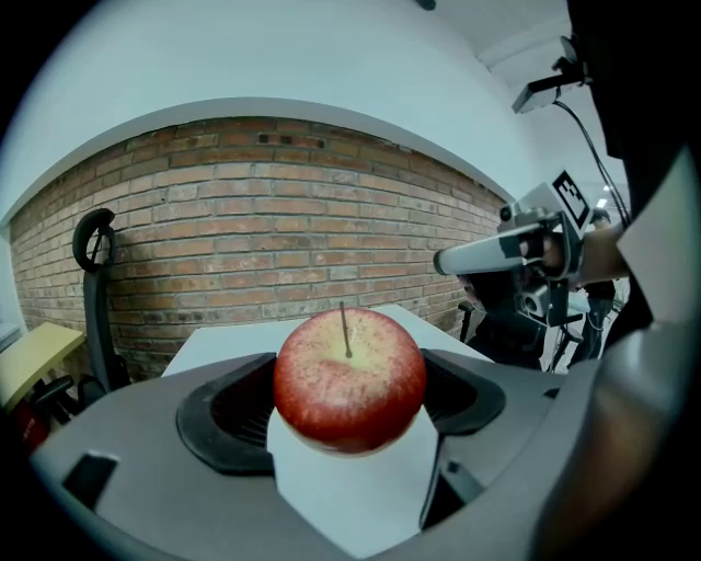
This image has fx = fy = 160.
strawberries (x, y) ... no strawberries in view
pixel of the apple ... column 348, row 377
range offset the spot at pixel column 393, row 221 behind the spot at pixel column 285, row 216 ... 5.9 inches
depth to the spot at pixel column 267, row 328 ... 19.0 inches
